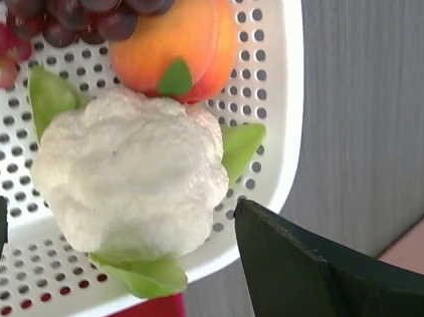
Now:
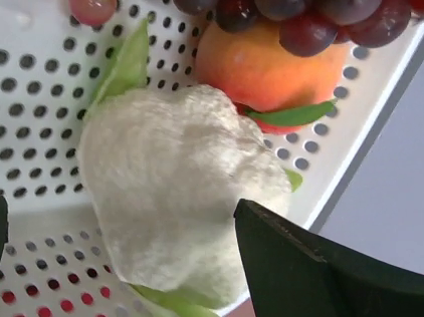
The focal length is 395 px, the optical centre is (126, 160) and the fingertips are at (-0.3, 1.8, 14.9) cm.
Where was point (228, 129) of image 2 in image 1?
[119, 117]
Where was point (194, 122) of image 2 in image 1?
[92, 122]
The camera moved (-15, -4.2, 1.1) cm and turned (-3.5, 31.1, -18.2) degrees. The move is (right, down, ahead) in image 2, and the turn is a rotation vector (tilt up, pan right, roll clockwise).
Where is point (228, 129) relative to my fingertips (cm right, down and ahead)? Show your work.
Match in image 1: (119, 117)
Lens distortion: small
Without the rotation = (119, 117) rotated by (3.5, -31.1, 18.2) degrees = (-96, 44)
Shift in x = -96 − 228 = -324 px
Pixels from centre = -96 − 126 = -222 px
Depth = (focal length × move right − pixels from centre × move ahead) ÷ shift = (395 × (-15) − (-222) × 1.1) ÷ (-324) = (-5925 − (-244.2)) ÷ (-324) = -5680.8 ÷ (-324) = 17.5 cm
Right of the camera = (x − centre x) × depth ÷ focal length = (228 − 126) × 17.5 ÷ 395 = 4.5 cm
Down from the camera = (y − centre y) × depth ÷ focal length = (129 − 160) × 17.5 ÷ 395 = -1.4 cm
From the fingertips = (right, down, depth) − fingertips = (4.5, -1.4, 17.5) − (-0.3, 1.8, 14.9) = (4.8, -3.2, 2.6) cm
Between the fingers? no
